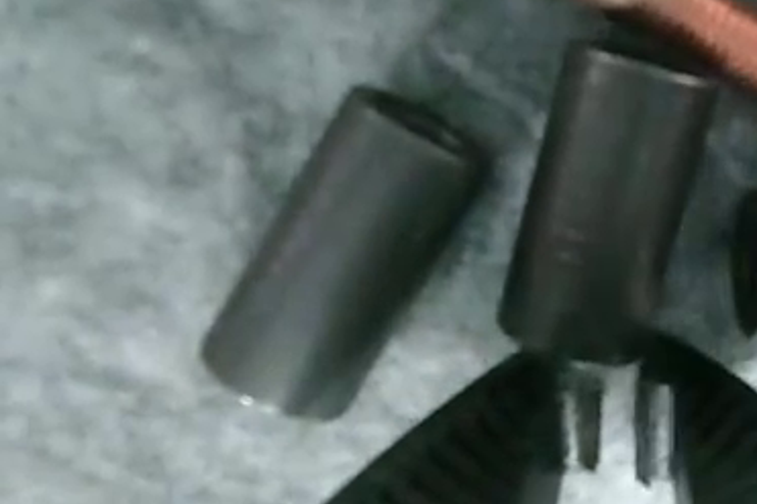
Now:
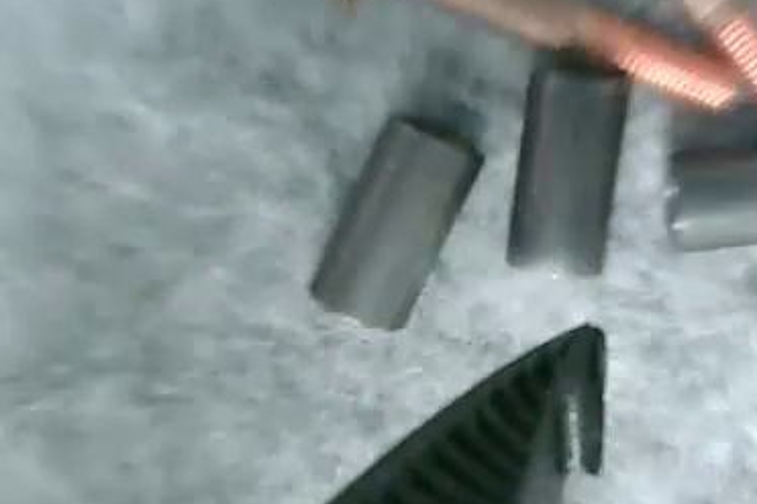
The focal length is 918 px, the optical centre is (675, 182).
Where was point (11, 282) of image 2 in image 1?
out of view
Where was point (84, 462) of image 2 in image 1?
out of view
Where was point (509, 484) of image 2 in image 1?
on the gripper
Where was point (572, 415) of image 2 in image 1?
on the gripper
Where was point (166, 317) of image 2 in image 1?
out of view
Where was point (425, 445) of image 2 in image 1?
on the gripper
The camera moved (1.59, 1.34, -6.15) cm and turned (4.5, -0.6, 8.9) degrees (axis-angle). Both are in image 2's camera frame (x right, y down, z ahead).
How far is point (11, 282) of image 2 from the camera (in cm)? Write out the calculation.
Match in image 1: out of view, so can't triangulate
Estimated depth ≈ 15.6 cm
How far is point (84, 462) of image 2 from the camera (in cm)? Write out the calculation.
Match in image 1: out of view, so can't triangulate
Estimated depth ≈ 16.4 cm
